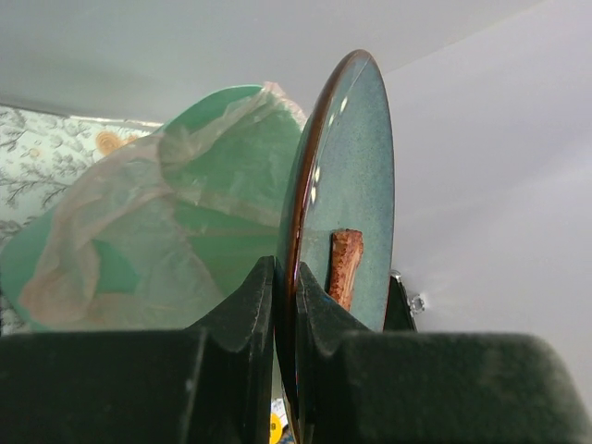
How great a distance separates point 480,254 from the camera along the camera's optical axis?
0.525m

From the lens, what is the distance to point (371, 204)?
0.245 meters

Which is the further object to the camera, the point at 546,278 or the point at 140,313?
the point at 546,278

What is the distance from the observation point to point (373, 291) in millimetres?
264

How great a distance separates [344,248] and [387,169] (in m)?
0.081

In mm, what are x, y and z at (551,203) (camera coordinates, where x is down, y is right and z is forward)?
(-30, 353, 481)

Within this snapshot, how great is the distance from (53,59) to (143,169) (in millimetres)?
246

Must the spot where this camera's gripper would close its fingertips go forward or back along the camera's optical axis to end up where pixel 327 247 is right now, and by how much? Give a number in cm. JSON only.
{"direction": "forward", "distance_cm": 4.6}

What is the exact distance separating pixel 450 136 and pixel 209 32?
1.233 feet

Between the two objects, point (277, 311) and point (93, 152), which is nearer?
point (277, 311)

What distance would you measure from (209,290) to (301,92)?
1.476 feet

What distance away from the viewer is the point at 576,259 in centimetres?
46.7

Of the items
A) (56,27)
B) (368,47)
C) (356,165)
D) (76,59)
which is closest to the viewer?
(356,165)

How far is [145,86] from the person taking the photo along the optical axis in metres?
0.426

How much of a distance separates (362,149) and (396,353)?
196 mm

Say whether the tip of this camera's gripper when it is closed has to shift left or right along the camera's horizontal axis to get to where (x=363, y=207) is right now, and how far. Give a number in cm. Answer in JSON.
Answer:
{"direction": "right", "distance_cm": 5.0}

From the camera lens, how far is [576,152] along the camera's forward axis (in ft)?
1.529

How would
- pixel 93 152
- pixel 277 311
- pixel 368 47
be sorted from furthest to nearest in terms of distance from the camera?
pixel 368 47, pixel 93 152, pixel 277 311

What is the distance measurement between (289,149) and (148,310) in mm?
217

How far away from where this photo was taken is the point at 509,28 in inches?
19.82

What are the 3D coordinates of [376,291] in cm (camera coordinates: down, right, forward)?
(4.9, 6.5, 26.9)

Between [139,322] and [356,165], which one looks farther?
[356,165]

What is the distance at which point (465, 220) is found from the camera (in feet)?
1.754

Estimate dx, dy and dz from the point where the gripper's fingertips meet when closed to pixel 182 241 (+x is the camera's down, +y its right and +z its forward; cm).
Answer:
(-1.0, -5.3, 3.7)

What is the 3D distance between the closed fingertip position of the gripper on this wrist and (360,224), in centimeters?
10.1

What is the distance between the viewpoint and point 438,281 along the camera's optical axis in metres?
0.554

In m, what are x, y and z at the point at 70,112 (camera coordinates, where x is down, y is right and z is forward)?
(-0.135, -0.261, 0.430)
